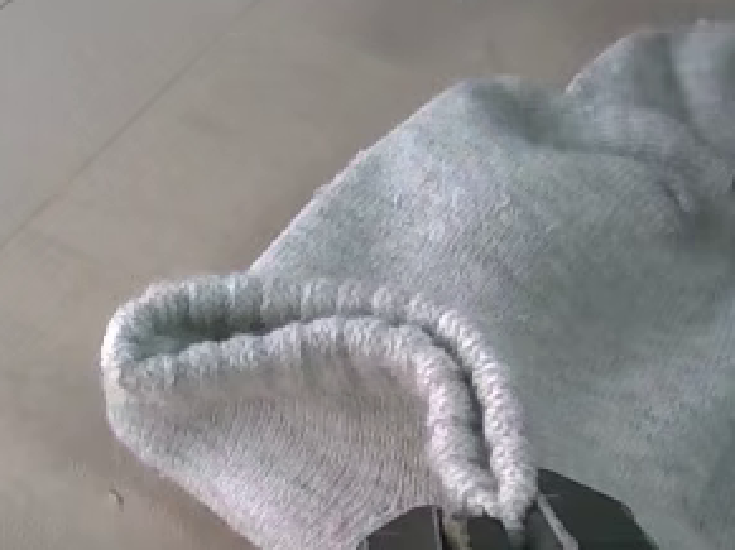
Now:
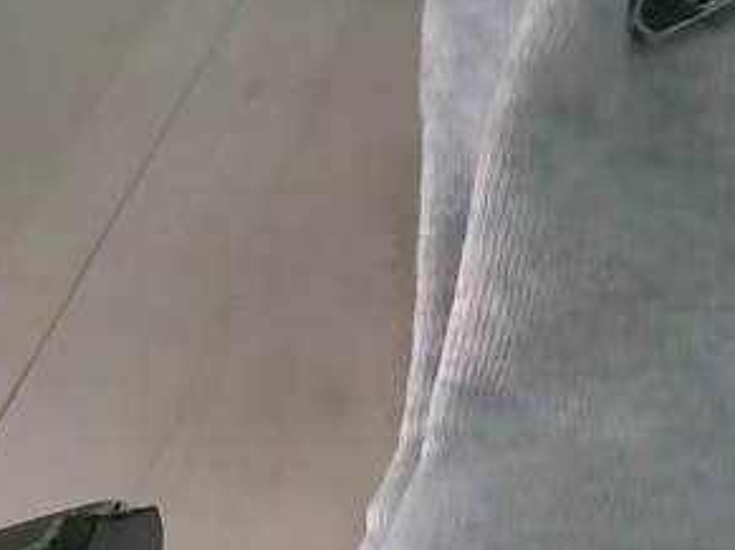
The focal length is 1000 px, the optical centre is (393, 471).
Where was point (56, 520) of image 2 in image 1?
on the gripper
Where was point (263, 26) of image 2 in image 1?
out of view
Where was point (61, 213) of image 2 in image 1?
out of view
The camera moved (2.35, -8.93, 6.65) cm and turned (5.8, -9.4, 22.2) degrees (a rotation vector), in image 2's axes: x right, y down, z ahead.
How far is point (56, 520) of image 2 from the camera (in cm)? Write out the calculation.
In image 1: it moves with the camera, so can't triangulate
Estimated depth ≈ 8.2 cm
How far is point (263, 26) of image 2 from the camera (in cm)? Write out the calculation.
In image 1: out of view, so can't triangulate
Estimated depth ≈ 25.5 cm
